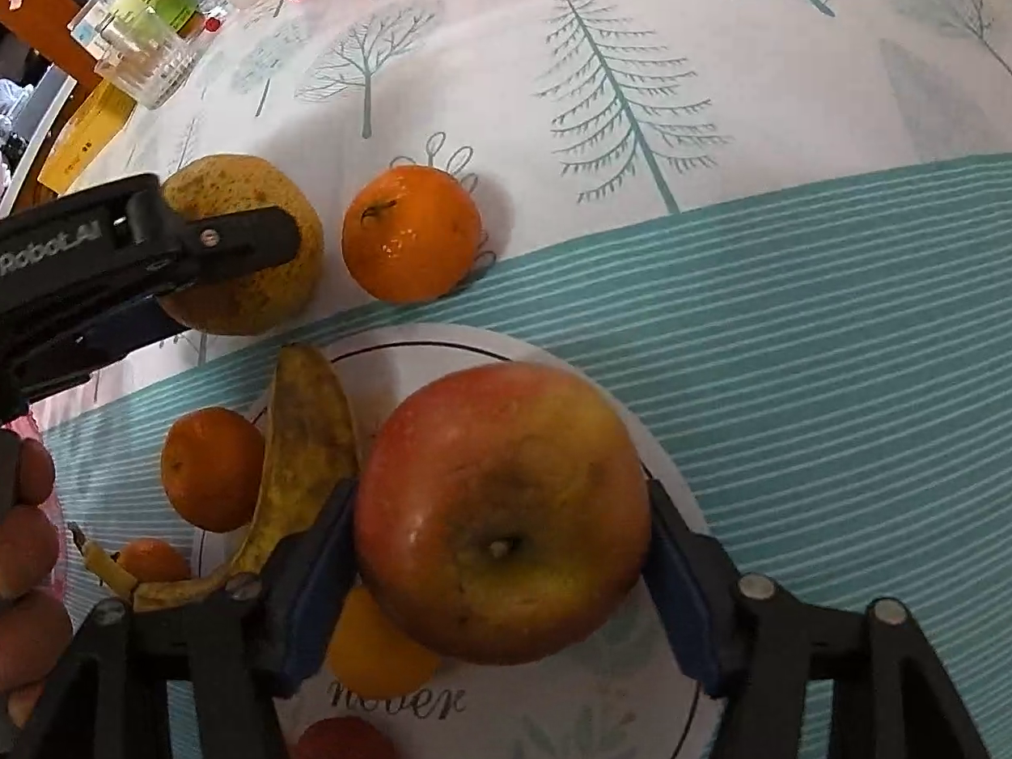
Reading this photo left to right like a line of text, which comes first, the spotted banana or the red-yellow apple?
[A] the red-yellow apple
[B] the spotted banana
Answer:
B
By the rule that equal-sized things look smaller with distance, which of two equal-sized objects at these positions would seem largest, the orange at [411, 242] or the red-yellow apple?
[A] the red-yellow apple
[B] the orange
Answer:
A
Were the red-yellow apple swapped with the spotted banana, would the red-yellow apple move toward the left side of the frame?
[A] yes
[B] no
Answer:
A
